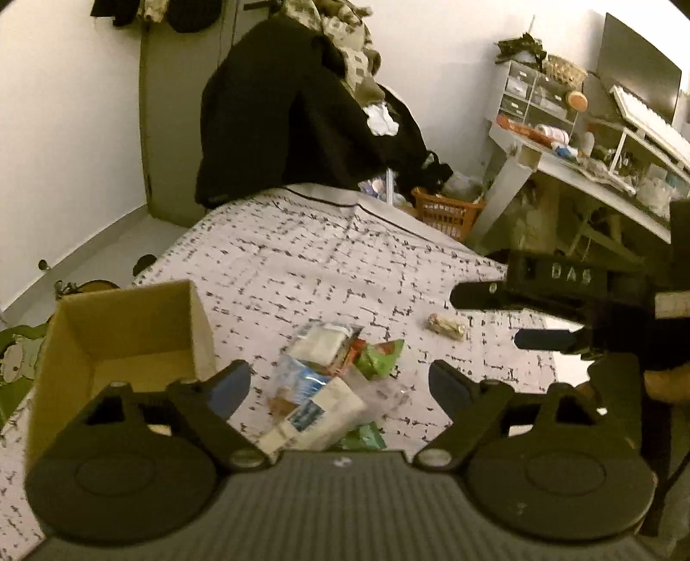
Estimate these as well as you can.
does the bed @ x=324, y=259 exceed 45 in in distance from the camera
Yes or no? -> no
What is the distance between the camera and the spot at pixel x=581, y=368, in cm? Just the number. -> 36.5
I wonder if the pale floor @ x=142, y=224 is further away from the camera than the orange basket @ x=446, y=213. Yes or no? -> yes
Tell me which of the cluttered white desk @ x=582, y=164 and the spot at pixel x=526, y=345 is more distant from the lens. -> cluttered white desk @ x=582, y=164
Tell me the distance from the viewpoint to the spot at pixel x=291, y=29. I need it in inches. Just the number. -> 16.5
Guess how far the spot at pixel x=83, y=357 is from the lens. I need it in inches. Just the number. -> 10.0
